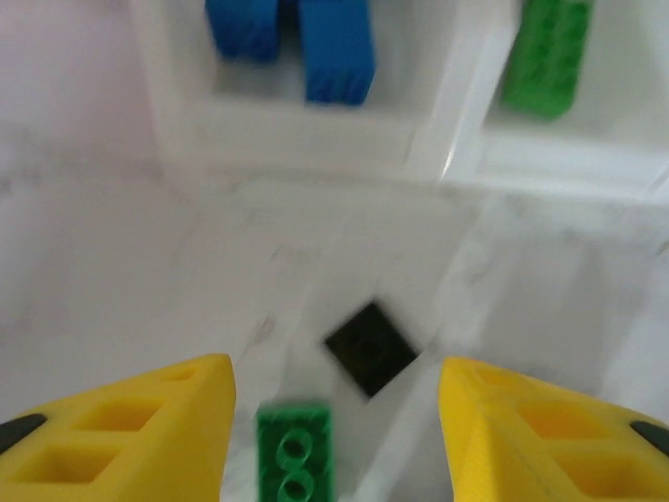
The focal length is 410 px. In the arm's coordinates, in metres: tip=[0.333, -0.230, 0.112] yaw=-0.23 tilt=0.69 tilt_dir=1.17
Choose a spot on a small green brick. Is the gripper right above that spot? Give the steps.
Small green brick: at (296, 460)
Going straight down, the gripper lands at: (307, 345)
Gap right in the picture ≈ -0.005 m
Gap up in the picture ≈ -0.046 m
Picture right, in the arm's axes = (cos(yaw), sin(yaw)) = (cos(-0.23), sin(-0.23)) = (0.974, -0.228)
Picture up, in the arm's axes = (-sin(yaw), cos(yaw)) = (0.228, 0.974)
Move = gap right × picture right + gap up × picture up = -0.005 × (0.974, -0.228) + (-0.046) × (0.228, 0.974) = (-0.015, -0.044) m
New position = tip + move = (0.333, -0.230) + (-0.015, -0.044) = (0.318, -0.274) m
Distance to move = √((-0.015)² + (-0.044)²) = 0.046 m
Lined up (within 0.02 m)? 0.046 ≥ 0.02, so no
